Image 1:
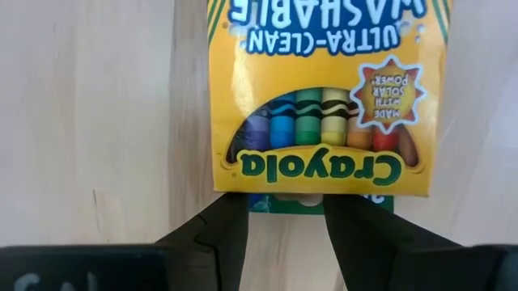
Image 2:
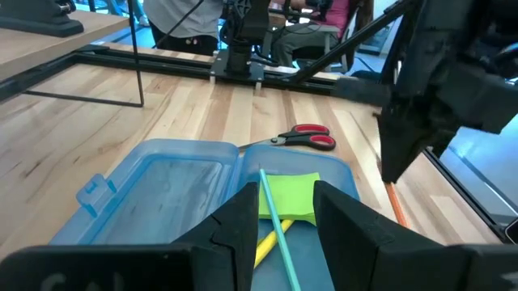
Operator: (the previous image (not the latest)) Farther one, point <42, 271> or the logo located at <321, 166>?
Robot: logo located at <321, 166>
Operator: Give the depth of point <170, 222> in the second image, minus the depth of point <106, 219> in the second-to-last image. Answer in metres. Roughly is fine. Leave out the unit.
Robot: 0.15
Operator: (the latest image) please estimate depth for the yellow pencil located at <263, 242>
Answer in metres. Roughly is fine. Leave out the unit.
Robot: 0.26
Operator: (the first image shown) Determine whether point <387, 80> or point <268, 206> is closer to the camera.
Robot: point <387, 80>
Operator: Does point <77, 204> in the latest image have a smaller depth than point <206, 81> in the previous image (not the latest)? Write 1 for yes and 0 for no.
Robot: 0
